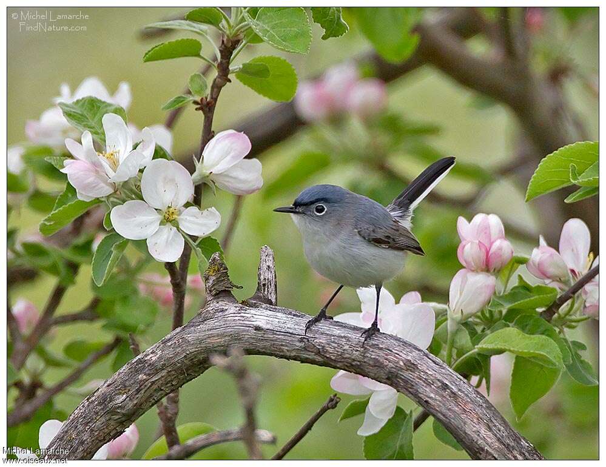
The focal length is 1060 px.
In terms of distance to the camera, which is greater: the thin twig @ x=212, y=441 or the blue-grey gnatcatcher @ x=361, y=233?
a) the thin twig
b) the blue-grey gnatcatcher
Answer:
b
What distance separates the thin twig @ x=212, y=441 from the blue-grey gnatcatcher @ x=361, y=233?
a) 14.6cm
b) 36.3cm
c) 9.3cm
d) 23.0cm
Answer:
a
